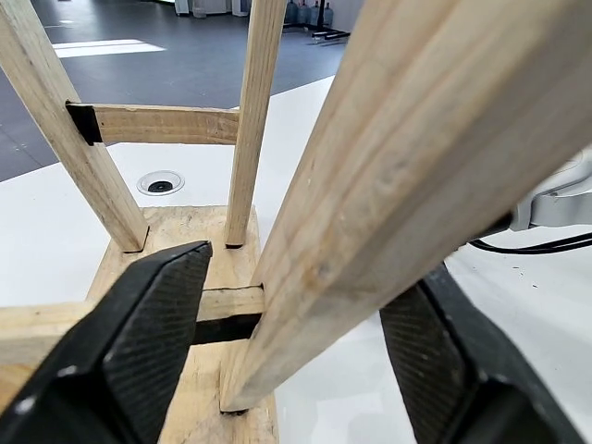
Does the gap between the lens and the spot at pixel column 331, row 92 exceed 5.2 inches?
No.

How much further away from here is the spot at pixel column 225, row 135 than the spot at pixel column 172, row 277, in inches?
5.6 inches, approximately.

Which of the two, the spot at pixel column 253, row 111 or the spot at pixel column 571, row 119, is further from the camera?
That would be the spot at pixel column 253, row 111.

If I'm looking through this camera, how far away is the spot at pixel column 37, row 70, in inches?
The camera is 6.0 inches from the spot at pixel column 37, row 70.

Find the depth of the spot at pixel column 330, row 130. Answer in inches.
2.8 inches or so.

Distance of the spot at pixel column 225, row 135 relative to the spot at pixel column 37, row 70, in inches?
That's roughly 4.3 inches.

